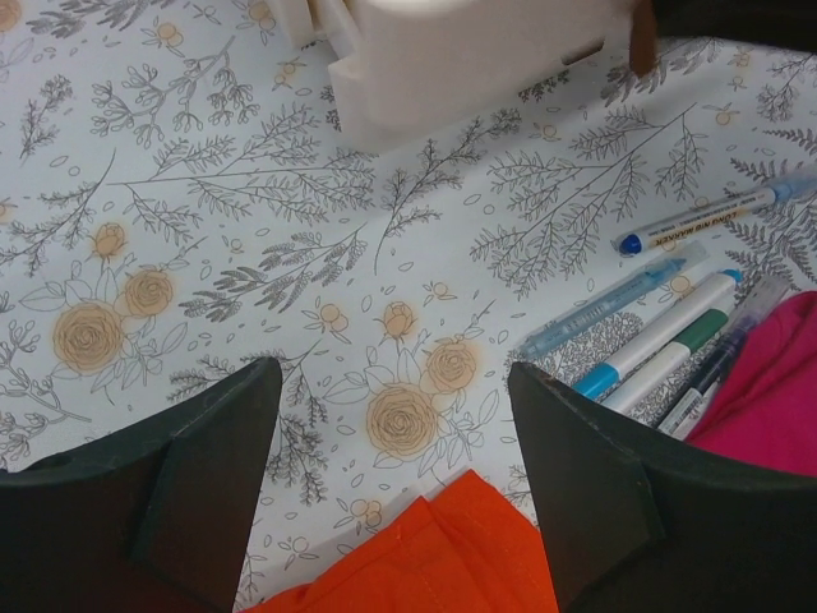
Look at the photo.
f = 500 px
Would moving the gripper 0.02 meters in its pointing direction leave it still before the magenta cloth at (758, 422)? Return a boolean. true
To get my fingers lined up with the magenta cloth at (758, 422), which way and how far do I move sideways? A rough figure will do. Around 0.19 meters right.
